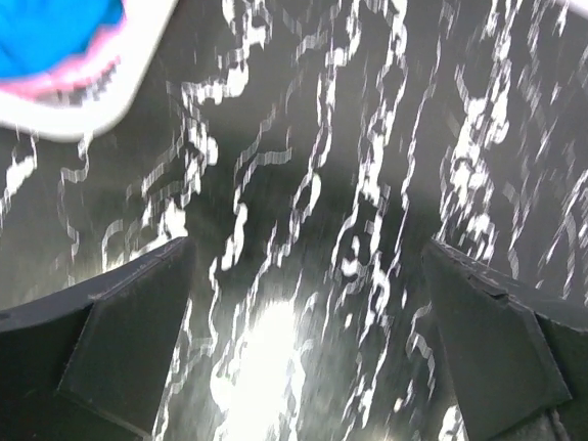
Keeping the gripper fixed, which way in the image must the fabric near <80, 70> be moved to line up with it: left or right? Right
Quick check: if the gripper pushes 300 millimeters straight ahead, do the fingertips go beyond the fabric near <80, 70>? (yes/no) Yes
